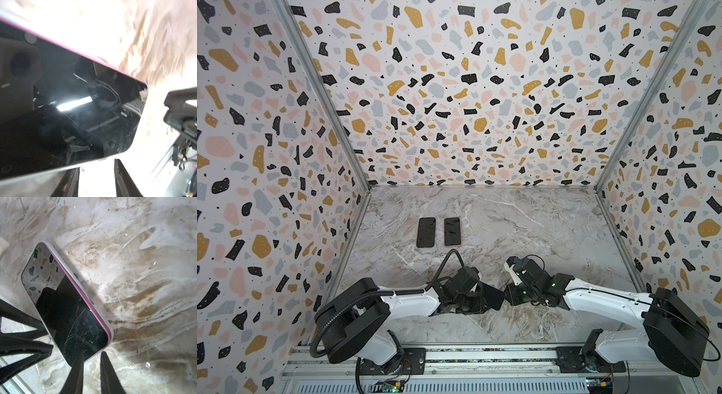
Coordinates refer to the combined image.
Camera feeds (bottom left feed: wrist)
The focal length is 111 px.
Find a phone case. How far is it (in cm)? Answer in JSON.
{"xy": [62, 262], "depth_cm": 13.7}
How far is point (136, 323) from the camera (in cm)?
11.4
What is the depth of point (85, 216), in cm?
13.3
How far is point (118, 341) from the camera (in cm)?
12.2
